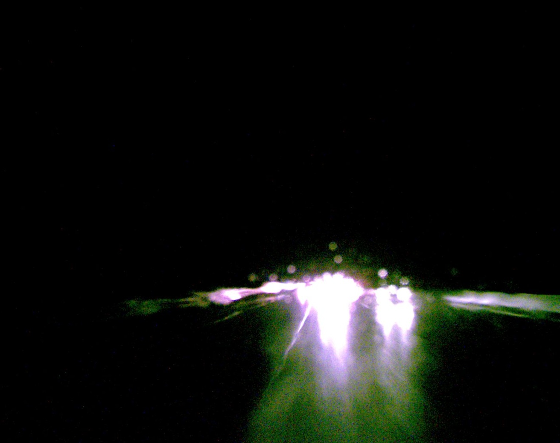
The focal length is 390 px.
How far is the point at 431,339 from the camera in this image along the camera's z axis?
10.1m

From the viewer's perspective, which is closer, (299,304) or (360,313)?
(360,313)

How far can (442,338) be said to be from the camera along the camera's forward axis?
401 inches

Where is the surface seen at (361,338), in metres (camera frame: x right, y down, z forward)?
(2.37, 3.37, 10.84)

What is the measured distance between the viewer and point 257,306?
1120 inches

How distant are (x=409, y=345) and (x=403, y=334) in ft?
6.96

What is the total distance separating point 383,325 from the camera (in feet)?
45.2

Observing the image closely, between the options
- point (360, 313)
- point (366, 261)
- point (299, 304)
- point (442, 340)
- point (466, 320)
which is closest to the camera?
point (366, 261)

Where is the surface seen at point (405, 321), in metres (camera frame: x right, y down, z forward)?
(5.09, 3.98, 15.02)

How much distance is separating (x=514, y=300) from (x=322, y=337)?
955 cm

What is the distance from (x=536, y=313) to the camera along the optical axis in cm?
1353

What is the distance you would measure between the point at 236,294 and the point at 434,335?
2742cm

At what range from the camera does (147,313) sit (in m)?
18.2

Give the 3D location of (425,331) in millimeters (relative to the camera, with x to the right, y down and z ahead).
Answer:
(4643, 3455, 11728)

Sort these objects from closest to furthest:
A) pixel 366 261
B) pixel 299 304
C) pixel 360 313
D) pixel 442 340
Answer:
pixel 366 261 < pixel 442 340 < pixel 360 313 < pixel 299 304

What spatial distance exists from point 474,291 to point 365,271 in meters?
19.4

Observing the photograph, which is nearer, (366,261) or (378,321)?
(366,261)

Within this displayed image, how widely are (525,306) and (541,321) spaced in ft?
5.16

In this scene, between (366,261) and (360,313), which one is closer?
(366,261)

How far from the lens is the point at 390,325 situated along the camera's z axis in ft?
45.0

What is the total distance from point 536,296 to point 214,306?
837 inches

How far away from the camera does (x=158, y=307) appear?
19.5 metres

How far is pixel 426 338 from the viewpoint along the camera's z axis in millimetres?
10355
